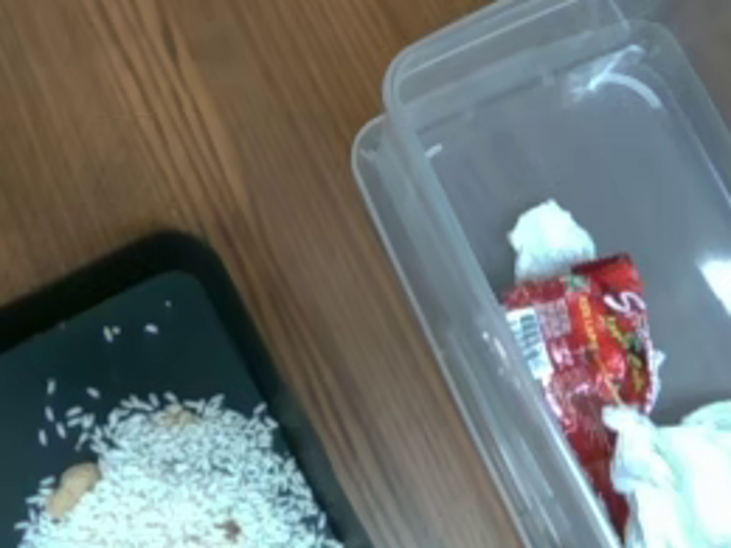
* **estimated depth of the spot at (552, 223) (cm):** 44.5
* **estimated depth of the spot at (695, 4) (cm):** 44.9
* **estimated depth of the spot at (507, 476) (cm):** 43.9
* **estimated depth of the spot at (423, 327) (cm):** 44.7
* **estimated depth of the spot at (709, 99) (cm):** 47.9
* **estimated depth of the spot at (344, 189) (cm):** 45.5
